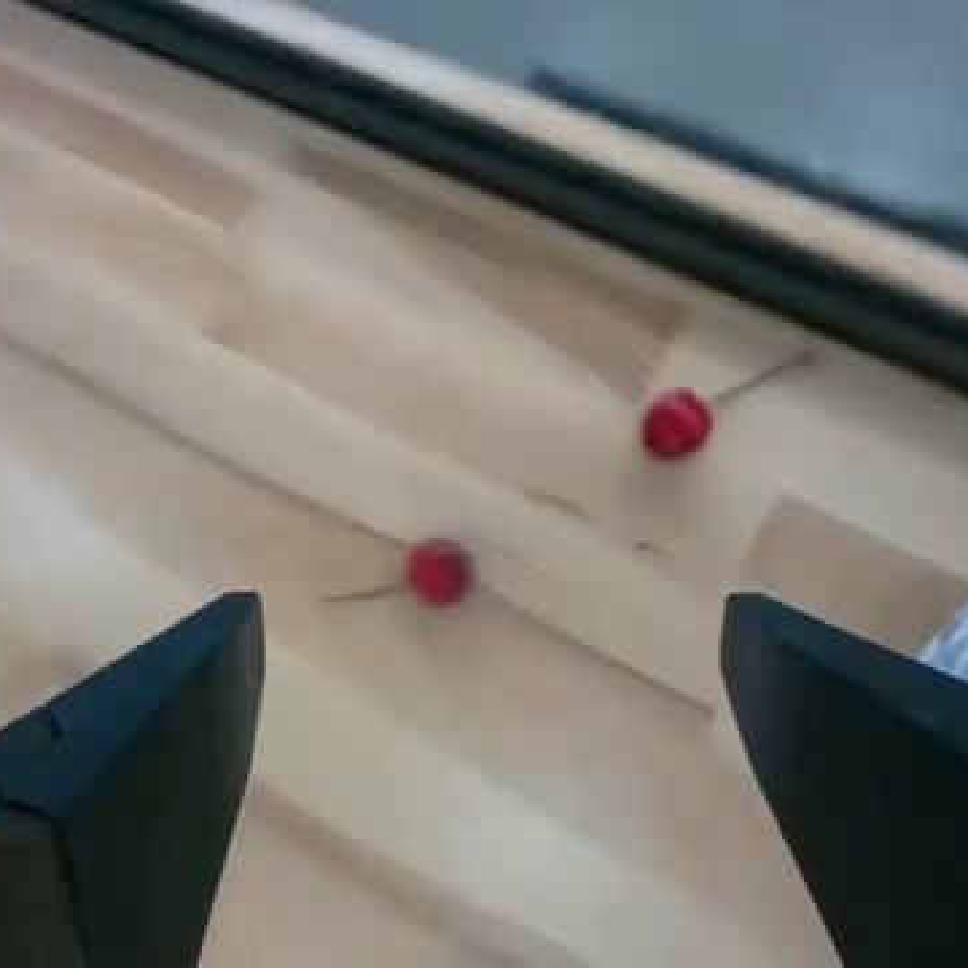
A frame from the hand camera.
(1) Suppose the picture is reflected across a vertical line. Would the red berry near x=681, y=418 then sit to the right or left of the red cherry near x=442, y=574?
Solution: Left.
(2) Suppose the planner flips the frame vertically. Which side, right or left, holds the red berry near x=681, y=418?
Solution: Right.
